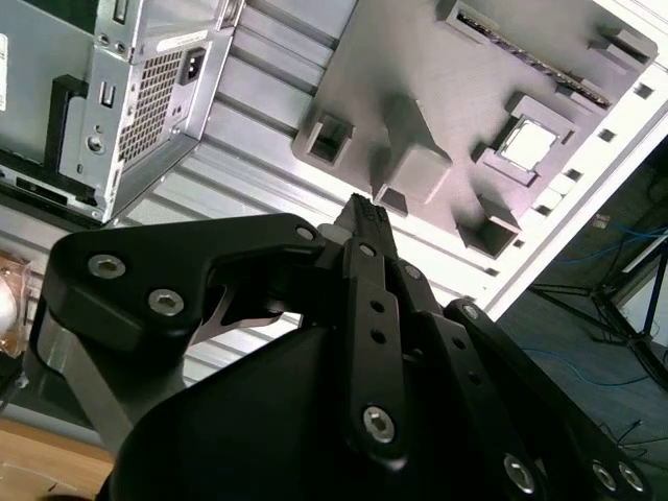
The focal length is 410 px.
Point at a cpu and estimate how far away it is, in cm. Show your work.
Pixel: (529, 141)
Edge pixels: (510, 131), (543, 156)
Apparent size = sqrt((543 - 510)^2 + (156 - 131)^2) = 41 px
Physical size ≈ 3.5 cm
Depth = focal length * physical size / apparent size = 410 * 3.5 / 41 = 35.0 cm
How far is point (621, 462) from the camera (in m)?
0.08
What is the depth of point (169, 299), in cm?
7.5
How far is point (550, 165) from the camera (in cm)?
35.7
